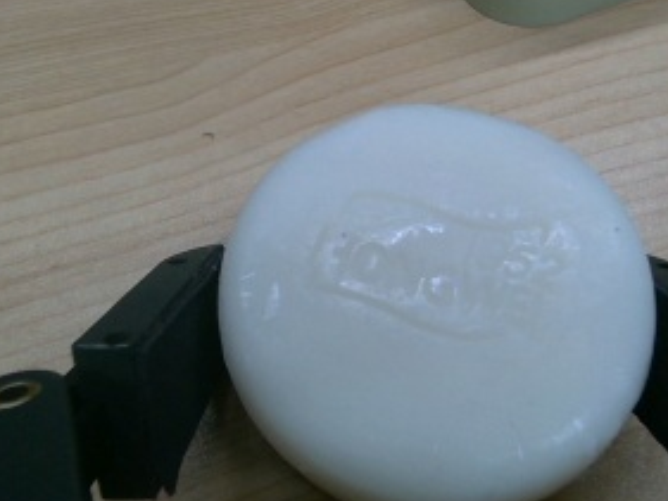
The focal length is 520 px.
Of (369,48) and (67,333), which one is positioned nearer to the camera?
(67,333)

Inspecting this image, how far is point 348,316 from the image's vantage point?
0.070m

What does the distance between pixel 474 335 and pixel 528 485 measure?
1.9 centimetres

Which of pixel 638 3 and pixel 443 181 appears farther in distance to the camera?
pixel 638 3

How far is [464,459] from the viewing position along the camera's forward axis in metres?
0.063

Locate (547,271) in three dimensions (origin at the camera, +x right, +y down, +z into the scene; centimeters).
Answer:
(3.0, 0.3, 7.0)

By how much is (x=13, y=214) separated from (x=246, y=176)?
5.5 cm

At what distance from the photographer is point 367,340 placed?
0.069 m

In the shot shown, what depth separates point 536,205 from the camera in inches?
2.88

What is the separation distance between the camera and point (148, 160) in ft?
0.418

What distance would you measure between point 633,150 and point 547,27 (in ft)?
0.144

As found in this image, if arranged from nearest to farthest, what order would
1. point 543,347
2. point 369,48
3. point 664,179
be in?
point 543,347, point 664,179, point 369,48

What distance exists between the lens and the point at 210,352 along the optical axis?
0.084 m

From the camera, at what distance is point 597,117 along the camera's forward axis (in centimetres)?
12.5

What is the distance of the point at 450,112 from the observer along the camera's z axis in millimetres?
83

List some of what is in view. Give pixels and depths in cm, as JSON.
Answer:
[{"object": "round white soap bar", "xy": [438, 309], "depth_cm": 6.9}]

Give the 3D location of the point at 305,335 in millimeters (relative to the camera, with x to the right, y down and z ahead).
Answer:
(-4, 12, 70)
